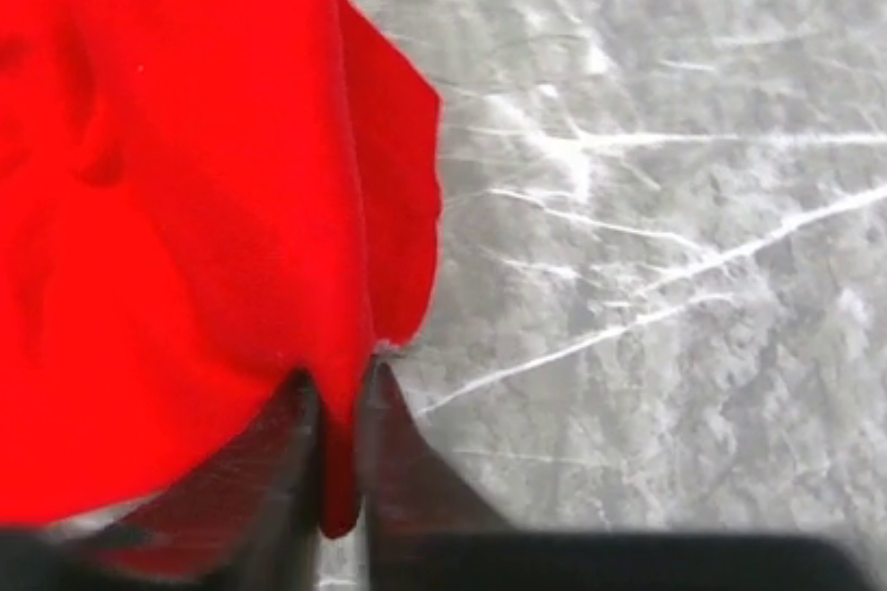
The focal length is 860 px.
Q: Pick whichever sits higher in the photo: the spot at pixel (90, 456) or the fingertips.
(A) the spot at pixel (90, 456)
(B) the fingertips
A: B
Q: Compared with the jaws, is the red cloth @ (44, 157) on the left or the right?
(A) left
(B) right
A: A
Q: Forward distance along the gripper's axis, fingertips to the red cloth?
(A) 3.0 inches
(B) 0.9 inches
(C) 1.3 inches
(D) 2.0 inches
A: A
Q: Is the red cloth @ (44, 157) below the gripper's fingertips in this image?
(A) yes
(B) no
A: B
